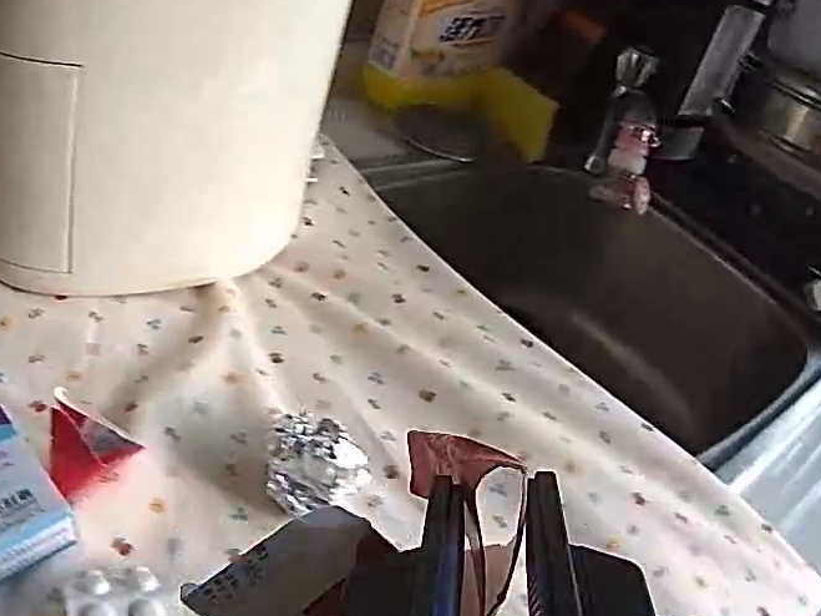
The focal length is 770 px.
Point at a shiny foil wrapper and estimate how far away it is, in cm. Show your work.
Pixel: (317, 465)
Endpoints: (266, 463), (368, 467)
Size in pixels = √((368 − 266)² + (467 − 463)²) = 102 px
Real size ≈ 4.3 cm
Distance from the camera = focal length × real size ÷ size in pixels = 770 × 4.3 ÷ 102 = 32.5 cm
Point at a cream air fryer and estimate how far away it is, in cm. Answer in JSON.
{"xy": [137, 38], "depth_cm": 29.0}
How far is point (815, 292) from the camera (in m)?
0.551
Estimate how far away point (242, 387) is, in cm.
35.3
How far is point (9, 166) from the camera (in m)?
0.303
